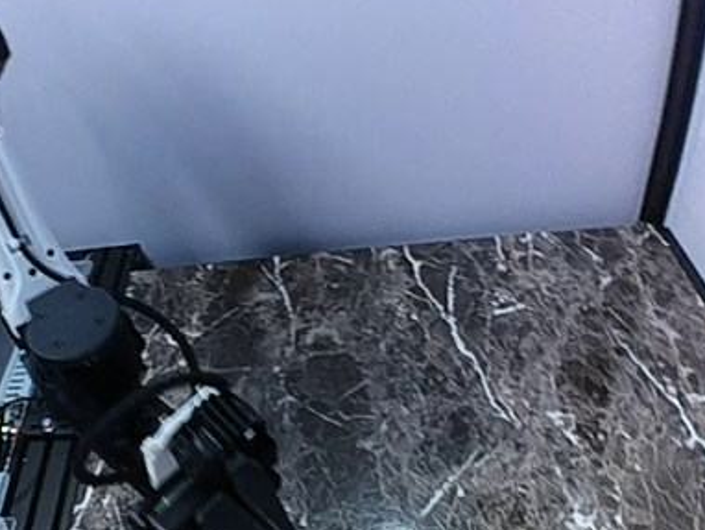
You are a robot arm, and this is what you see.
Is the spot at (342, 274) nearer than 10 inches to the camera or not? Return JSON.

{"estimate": false}

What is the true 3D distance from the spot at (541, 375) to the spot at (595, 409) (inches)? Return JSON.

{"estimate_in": 2.6}

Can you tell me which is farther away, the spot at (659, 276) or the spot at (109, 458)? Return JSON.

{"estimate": "spot at (659, 276)"}

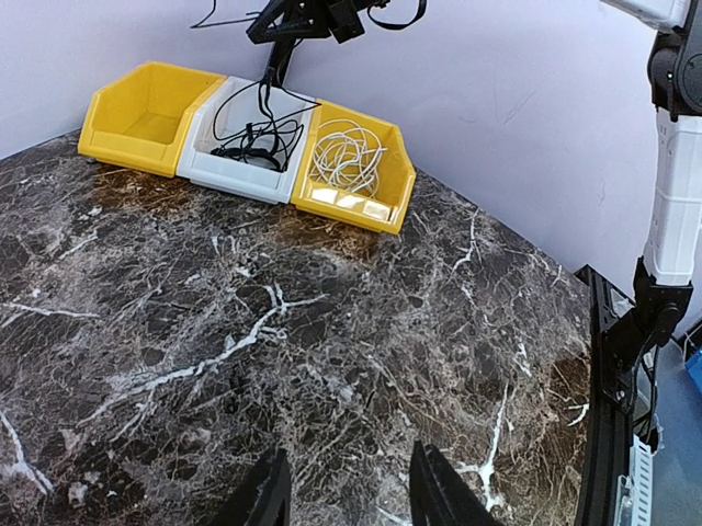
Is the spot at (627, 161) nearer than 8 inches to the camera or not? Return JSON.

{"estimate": false}

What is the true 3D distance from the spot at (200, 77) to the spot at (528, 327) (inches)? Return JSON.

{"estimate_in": 20.4}

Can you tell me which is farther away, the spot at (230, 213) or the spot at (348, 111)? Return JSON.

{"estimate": "spot at (348, 111)"}

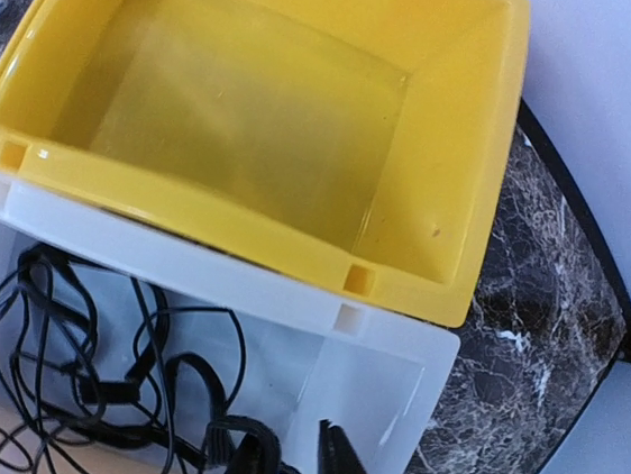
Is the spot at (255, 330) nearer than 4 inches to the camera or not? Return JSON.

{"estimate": false}

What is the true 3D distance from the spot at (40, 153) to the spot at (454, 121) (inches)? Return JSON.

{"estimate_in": 4.9}

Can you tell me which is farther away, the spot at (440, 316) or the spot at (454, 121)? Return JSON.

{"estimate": "spot at (454, 121)"}

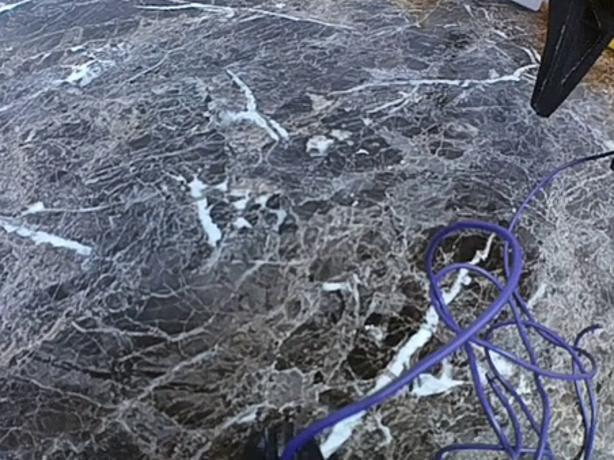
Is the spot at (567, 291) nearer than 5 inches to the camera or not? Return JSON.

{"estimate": false}

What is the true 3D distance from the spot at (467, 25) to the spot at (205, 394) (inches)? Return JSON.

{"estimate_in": 13.3}

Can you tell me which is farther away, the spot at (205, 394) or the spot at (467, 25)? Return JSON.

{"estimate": "spot at (467, 25)"}

